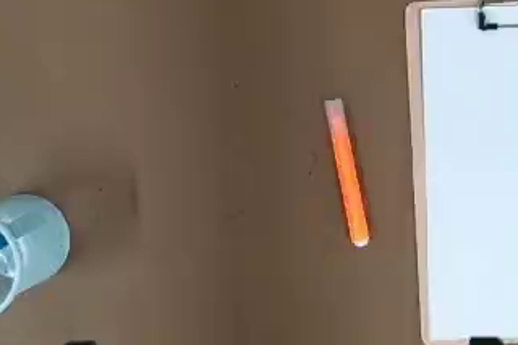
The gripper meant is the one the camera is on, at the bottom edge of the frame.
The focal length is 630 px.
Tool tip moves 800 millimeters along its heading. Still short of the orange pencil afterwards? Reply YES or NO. NO.
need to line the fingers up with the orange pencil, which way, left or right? Right.
